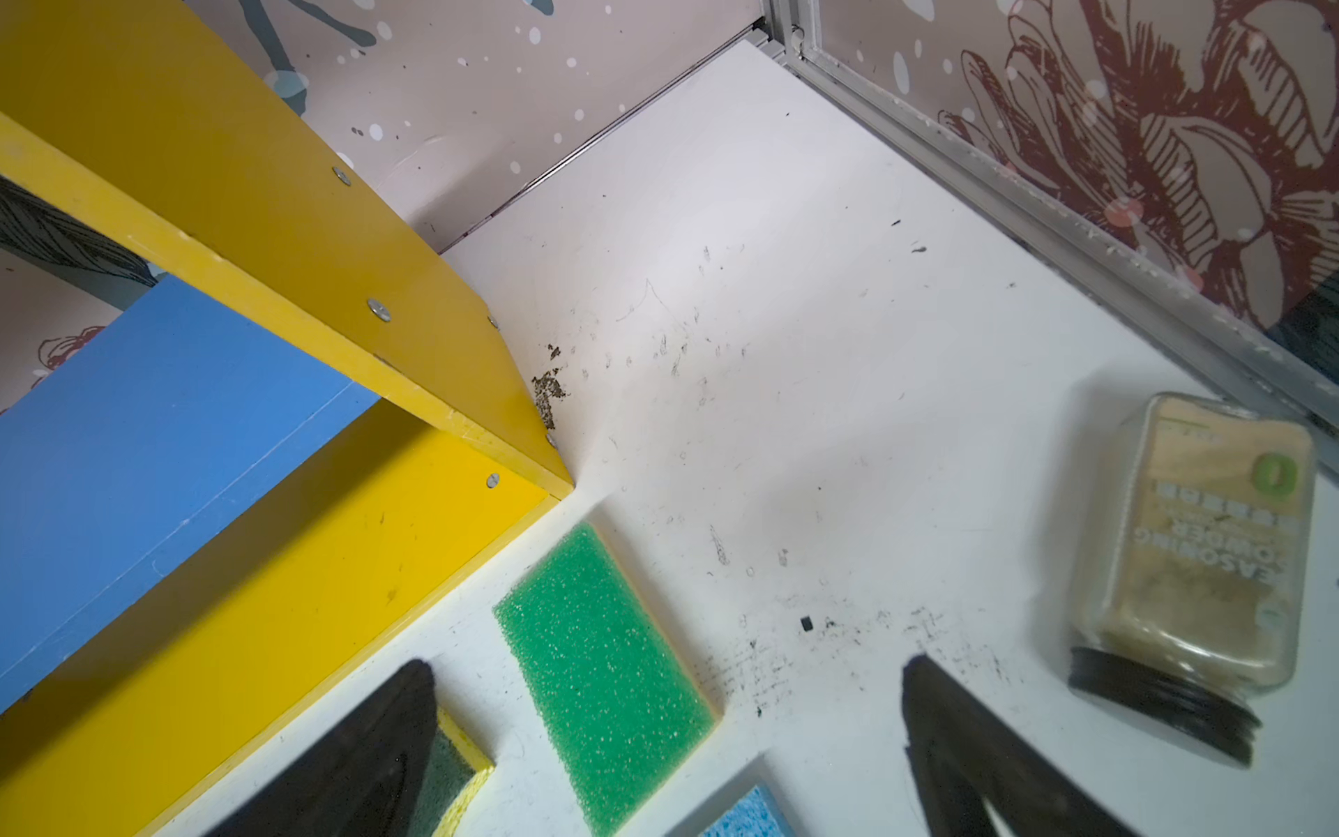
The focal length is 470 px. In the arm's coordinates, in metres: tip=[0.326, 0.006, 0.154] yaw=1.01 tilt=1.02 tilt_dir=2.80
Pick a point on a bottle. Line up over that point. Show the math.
Bottle: pixel (1192, 559)
Spot straight below the gripper: (771, 687)
Offset right in the picture ≈ 0.145 m
Offset up in the picture ≈ 0.031 m
Picture right, in the arm's axes = (cos(yaw), sin(yaw)) = (cos(1.01), sin(1.01)) = (0.532, 0.847)
Picture up, in the arm's axes = (-sin(yaw), cos(yaw)) = (-0.847, 0.532)
Move = offset right * picture right + offset up * picture up = 0.145 * (0.532, 0.847) + 0.031 * (-0.847, 0.532) = (0.051, 0.139) m
Target = tip + move = (0.326, 0.006) + (0.051, 0.139) = (0.377, 0.145) m
Distance to move = sqrt(0.051^2 + 0.139^2) = 0.148 m
Lined up already (within 0.02 m)? 0.148 >= 0.02, so no
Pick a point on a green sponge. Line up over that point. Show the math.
Green sponge: pixel (625, 710)
Spot straight below the gripper: (771, 687)
Offset right in the picture ≈ -0.065 m
Offset up in the picture ≈ -0.008 m
Picture right, in the arm's axes = (cos(yaw), sin(yaw)) = (cos(1.01), sin(1.01)) = (0.532, 0.847)
Picture up, in the arm's axes = (-sin(yaw), cos(yaw)) = (-0.847, 0.532)
Move = offset right * picture right + offset up * picture up = -0.065 * (0.532, 0.847) + (-0.008) * (-0.847, 0.532) = (-0.028, -0.059) m
Target = tip + move = (0.326, 0.006) + (-0.028, -0.059) = (0.298, -0.053) m
Distance to move = sqrt((-0.028)^2 + (-0.059)^2) = 0.065 m
Lined up already (within 0.02 m)? 0.065 >= 0.02, so no
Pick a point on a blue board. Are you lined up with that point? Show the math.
Blue board: pixel (188, 408)
Spot straight below the gripper: (771, 687)
Offset right in the picture ≈ -0.222 m
Offset up in the picture ≈ 0.103 m
Picture right, in the arm's axes = (cos(yaw), sin(yaw)) = (cos(1.01), sin(1.01)) = (0.532, 0.847)
Picture up, in the arm's axes = (-sin(yaw), cos(yaw)) = (-0.847, 0.532)
Move = offset right * picture right + offset up * picture up = -0.222 * (0.532, 0.847) + 0.103 * (-0.847, 0.532) = (-0.205, -0.133) m
Target = tip + move = (0.326, 0.006) + (-0.205, -0.133) = (0.121, -0.127) m
Distance to move = sqrt((-0.205)^2 + (-0.133)^2) = 0.244 m
Lined up (within 0.02 m)? 0.244 >= 0.02, so no
